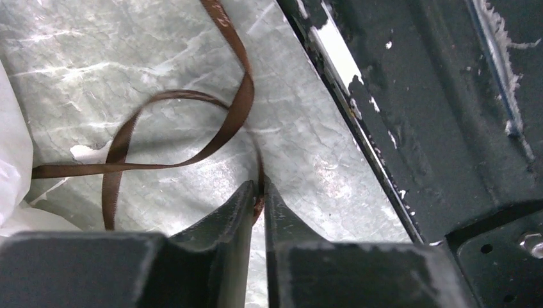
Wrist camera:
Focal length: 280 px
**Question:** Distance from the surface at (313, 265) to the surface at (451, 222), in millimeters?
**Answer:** roughly 155 mm

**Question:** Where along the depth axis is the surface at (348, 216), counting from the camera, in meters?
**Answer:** roughly 0.156 m

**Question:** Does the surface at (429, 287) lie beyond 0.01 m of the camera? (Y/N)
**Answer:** Y

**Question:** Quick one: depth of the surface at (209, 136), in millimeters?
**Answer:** roughly 143 mm

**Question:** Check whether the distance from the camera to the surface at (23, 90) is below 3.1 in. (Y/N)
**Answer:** N

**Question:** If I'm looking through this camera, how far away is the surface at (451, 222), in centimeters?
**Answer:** roughly 15.2 cm

